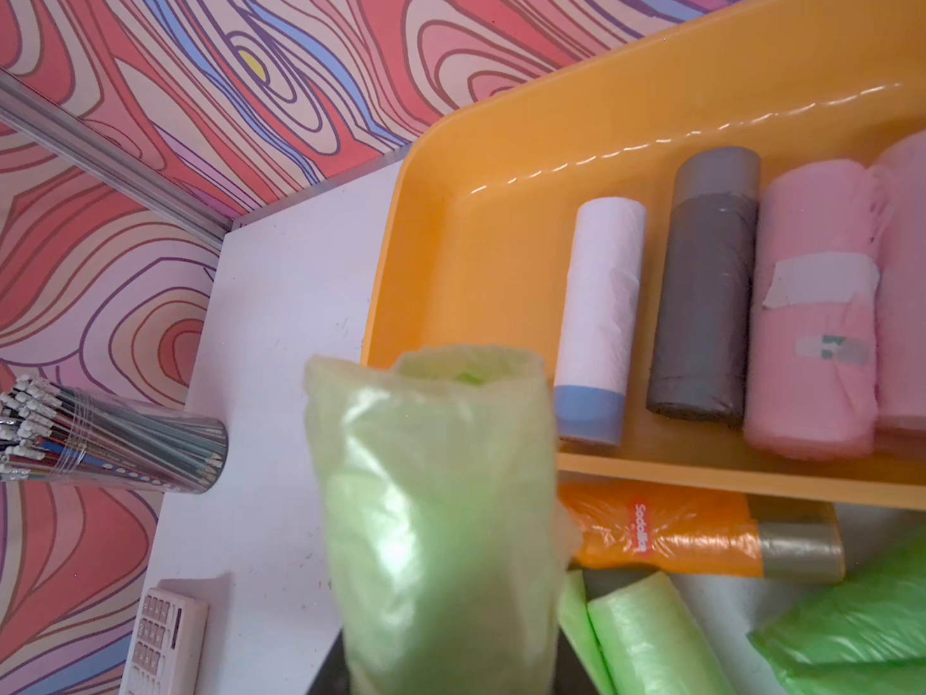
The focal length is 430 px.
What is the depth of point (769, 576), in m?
0.203
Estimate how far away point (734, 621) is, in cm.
22.8
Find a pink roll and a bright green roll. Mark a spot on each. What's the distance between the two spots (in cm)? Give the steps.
Pink roll: pixel (812, 408), depth ≈ 19.8 cm
Bright green roll: pixel (676, 692), depth ≈ 19.9 cm
Gap across the image ≈ 13.8 cm
Depth gap = 19.9 - 19.8 = 0.1 cm
Straight-line distance = sqrt(gap across the image^2 + depth gap^2) = sqrt(13.8^2 + 0.1^2) = 13.8 cm
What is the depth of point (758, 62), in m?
0.259
